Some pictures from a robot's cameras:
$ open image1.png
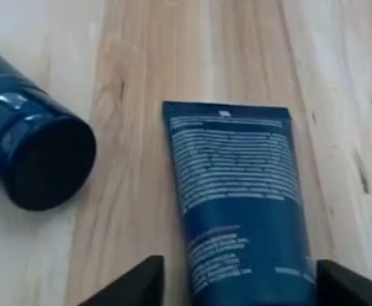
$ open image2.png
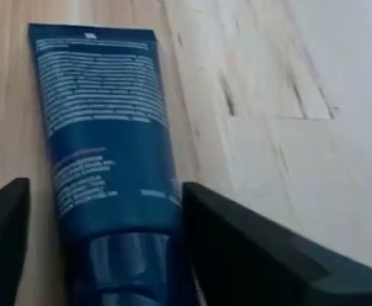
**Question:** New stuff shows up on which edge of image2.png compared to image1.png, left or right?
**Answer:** right

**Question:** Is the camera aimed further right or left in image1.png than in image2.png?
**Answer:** left

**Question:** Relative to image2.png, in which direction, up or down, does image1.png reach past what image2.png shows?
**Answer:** up

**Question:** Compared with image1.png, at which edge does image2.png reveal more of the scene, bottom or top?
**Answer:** bottom

